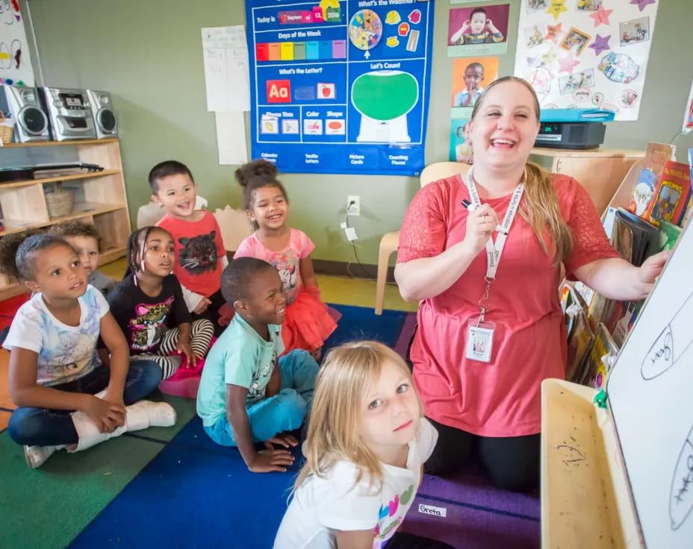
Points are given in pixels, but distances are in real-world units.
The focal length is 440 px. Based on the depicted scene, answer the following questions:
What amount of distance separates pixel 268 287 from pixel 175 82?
251cm

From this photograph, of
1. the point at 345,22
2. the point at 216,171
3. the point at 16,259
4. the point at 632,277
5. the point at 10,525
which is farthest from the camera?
the point at 216,171

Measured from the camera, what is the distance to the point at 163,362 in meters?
1.78

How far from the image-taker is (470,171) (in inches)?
50.2

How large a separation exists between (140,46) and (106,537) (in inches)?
127

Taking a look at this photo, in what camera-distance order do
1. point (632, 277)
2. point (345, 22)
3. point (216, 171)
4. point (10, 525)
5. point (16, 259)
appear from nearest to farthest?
point (632, 277), point (10, 525), point (16, 259), point (345, 22), point (216, 171)

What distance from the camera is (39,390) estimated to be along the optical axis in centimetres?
137

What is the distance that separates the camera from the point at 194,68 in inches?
121

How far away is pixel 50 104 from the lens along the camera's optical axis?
294cm

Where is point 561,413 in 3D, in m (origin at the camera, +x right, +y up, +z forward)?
(0.37, -0.24, 0.74)

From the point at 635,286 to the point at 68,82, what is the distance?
163 inches

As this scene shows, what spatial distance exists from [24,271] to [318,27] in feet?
7.19

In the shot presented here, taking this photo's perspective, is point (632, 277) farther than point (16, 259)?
No

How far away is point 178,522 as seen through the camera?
4.01 feet

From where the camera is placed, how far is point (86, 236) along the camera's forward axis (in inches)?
75.0

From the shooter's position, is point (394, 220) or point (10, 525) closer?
point (10, 525)

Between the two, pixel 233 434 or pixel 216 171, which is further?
pixel 216 171

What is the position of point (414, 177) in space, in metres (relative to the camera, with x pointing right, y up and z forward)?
(0.44, 0.63, 2.82)

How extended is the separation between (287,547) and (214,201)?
285 cm

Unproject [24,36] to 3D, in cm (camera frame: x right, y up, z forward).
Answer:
(-250, 185, 338)

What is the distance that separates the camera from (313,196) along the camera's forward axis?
10.1ft

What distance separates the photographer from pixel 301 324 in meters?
2.02

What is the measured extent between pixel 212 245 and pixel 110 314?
0.78m
